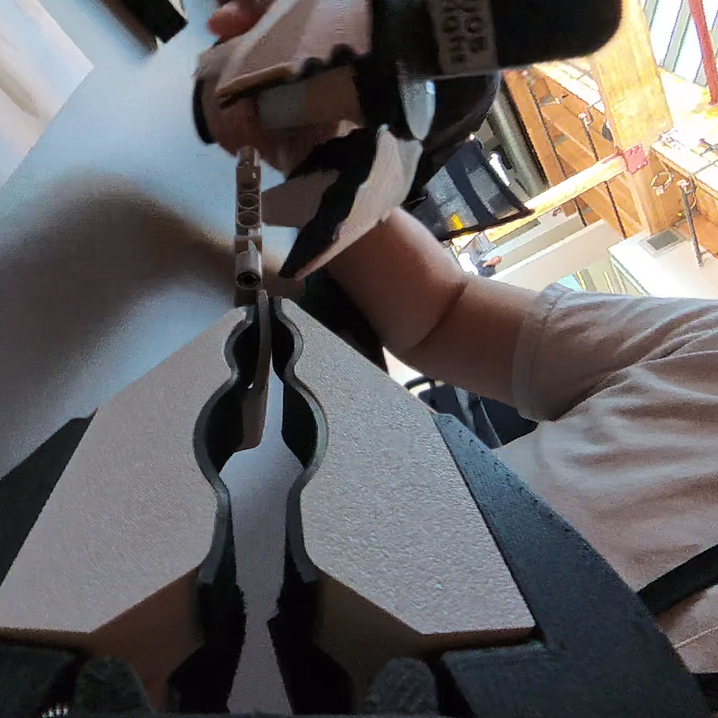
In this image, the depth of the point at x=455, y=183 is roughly 156.3 cm.
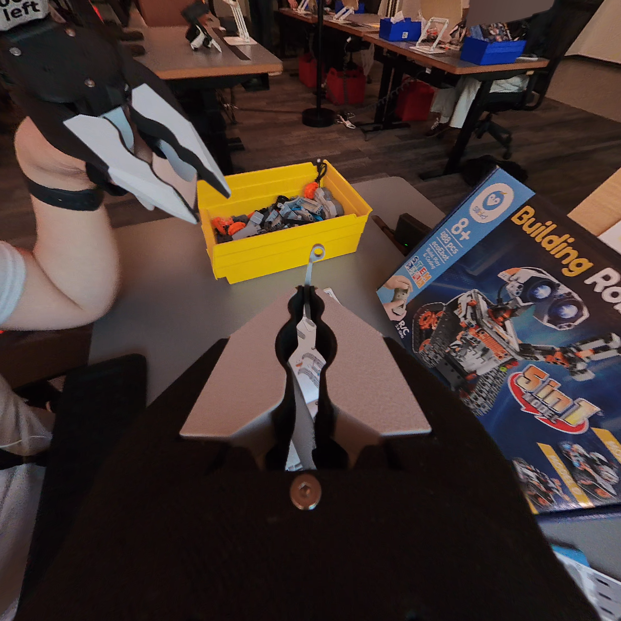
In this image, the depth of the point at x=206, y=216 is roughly 53.7 cm.
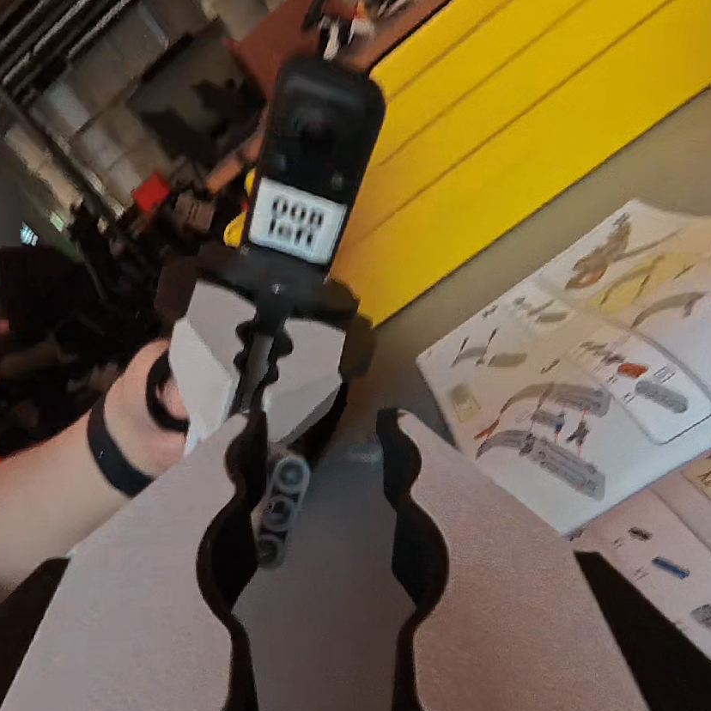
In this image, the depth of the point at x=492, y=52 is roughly 38.4 cm.
